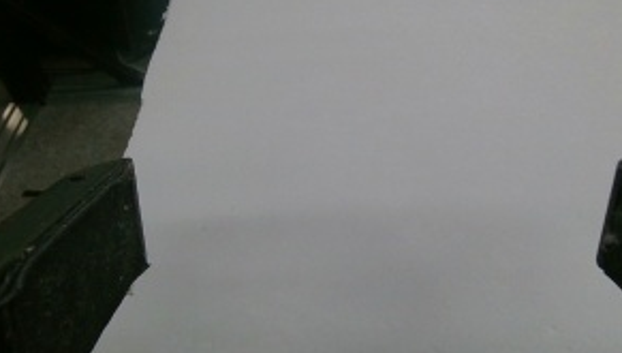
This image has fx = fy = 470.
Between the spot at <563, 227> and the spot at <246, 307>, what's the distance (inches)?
It comes to 4.7 inches.
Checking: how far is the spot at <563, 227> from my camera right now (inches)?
The camera is 6.7 inches from the spot at <563, 227>.
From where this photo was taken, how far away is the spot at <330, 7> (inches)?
It's 11.6 inches away.
